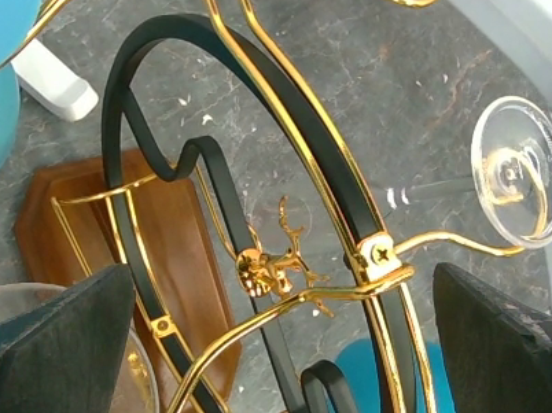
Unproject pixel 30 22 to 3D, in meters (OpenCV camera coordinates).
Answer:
(-0.070, -0.052, 0.152)

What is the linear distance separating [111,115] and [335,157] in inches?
7.83

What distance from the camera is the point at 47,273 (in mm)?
375

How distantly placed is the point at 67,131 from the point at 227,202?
0.720 ft

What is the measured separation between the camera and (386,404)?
0.180 m

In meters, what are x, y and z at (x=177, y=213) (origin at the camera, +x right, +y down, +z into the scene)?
(-0.077, 0.005, 0.425)

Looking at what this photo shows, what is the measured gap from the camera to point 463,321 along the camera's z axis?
0.396ft

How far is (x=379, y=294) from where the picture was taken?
0.170m

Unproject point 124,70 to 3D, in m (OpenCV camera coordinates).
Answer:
(-0.082, -0.074, 0.292)

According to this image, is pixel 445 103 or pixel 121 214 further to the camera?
pixel 445 103

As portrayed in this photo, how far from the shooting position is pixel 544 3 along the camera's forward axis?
13.32 inches

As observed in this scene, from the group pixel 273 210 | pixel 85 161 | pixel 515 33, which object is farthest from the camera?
pixel 273 210

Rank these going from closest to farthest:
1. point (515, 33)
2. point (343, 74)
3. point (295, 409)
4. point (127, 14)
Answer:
point (295, 409) → point (515, 33) → point (127, 14) → point (343, 74)

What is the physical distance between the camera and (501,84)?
678mm

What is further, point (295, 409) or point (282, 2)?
point (282, 2)

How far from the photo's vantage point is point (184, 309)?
420 millimetres

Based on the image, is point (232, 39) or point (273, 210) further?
point (273, 210)

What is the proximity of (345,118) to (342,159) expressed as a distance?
37.6 cm

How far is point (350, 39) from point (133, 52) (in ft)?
1.109

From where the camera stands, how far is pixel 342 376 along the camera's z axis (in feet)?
0.698

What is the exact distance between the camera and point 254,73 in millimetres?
183

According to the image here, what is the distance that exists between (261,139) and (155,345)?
0.205 meters
